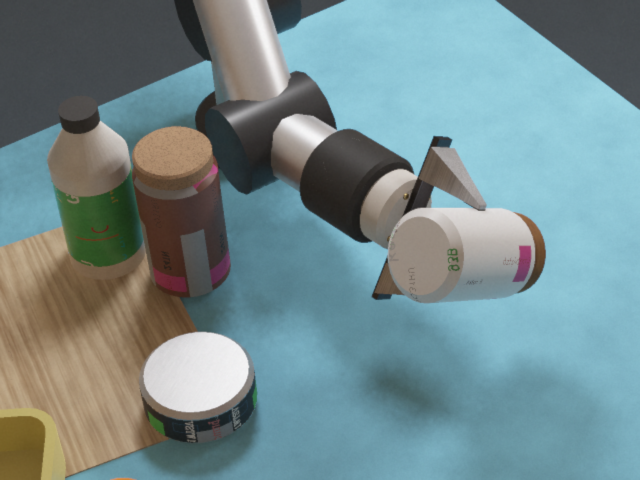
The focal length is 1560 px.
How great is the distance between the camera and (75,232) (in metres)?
1.234

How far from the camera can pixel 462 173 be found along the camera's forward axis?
1111 mm

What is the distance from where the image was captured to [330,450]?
1129mm

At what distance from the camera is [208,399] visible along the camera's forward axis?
112.2 cm

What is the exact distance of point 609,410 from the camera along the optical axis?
114.1 centimetres

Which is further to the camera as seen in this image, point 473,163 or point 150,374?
point 473,163

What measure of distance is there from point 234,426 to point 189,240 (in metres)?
0.153

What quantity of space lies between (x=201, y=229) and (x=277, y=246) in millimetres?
108

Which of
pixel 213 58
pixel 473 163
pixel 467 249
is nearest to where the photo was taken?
pixel 467 249

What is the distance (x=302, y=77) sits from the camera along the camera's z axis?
48.08 inches

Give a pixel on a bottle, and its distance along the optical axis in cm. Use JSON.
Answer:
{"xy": [95, 193], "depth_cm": 120.0}

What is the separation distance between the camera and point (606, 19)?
2.623m

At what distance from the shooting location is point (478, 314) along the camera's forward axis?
3.992ft

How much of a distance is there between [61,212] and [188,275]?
0.113 metres

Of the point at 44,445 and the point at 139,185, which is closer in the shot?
the point at 44,445

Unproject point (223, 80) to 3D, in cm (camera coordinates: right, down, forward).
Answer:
(-7.5, -12.4, 121.6)

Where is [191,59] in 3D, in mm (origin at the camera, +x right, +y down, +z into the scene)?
(-215, -302, 2607)

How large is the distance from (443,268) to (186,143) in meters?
0.242
